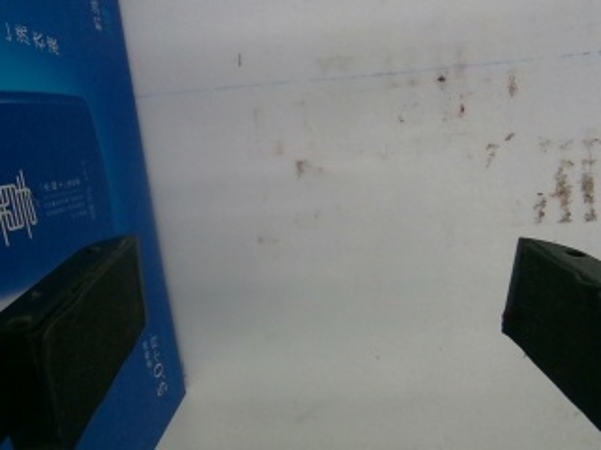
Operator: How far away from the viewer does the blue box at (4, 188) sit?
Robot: 10.8 cm
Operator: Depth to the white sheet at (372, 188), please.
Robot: 20.3 cm
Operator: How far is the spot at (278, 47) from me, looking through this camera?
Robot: 19.1 cm
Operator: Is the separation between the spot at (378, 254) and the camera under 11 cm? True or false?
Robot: false
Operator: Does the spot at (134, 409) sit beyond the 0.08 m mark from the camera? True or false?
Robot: true
